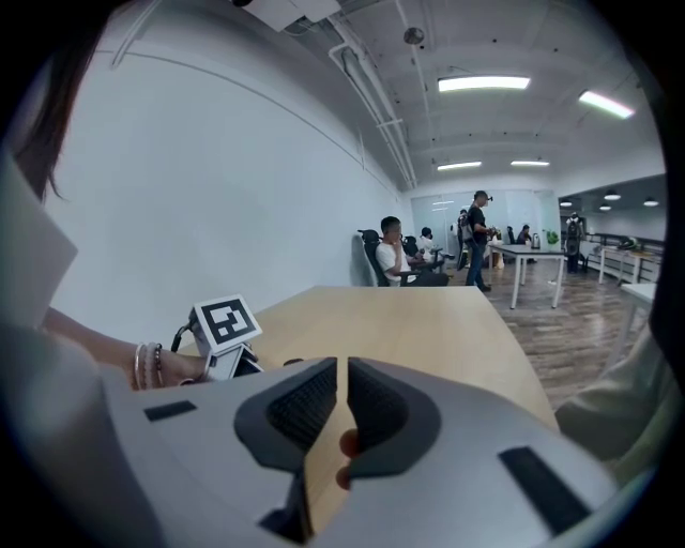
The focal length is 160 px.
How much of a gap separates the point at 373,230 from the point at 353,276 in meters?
0.560

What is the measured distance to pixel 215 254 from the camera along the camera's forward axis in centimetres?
60.3

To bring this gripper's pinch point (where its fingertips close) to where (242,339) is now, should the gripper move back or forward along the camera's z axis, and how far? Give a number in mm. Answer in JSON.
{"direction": "forward", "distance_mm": 50}

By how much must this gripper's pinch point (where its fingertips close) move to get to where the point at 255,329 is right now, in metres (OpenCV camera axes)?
(-0.102, 0.012, 0.074)

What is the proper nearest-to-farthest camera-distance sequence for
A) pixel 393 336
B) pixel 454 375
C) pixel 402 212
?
pixel 454 375, pixel 393 336, pixel 402 212

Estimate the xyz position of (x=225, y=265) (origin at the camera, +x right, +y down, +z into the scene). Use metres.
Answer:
(-0.542, -0.050, 0.642)

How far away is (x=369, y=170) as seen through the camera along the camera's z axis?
88.16 inches

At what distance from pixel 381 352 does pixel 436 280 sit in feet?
4.676

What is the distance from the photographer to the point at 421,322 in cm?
46.6

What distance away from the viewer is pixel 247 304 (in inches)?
28.86

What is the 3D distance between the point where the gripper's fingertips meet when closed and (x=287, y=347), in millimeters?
398

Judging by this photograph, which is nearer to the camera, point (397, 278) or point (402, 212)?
point (397, 278)

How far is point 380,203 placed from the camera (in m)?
2.613

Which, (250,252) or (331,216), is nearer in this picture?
(250,252)

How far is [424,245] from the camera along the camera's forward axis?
2734mm

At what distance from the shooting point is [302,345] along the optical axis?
1.451 ft

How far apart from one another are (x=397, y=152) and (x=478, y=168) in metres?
3.128

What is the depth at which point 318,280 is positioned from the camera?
120.8 centimetres

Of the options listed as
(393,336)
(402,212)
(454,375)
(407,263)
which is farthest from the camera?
(402,212)

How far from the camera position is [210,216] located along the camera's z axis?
0.572 meters

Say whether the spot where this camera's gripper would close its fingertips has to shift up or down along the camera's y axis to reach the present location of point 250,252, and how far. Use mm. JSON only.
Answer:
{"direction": "up", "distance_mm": 180}

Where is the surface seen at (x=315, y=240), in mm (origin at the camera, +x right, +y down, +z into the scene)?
(-215, -275, 1187)

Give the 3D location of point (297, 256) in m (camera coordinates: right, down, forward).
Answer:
(-0.307, -0.134, 1.033)

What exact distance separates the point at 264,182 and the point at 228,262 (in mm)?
511

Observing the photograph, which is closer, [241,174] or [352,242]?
[241,174]

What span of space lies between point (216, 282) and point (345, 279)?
1103 millimetres

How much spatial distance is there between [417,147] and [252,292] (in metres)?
5.138
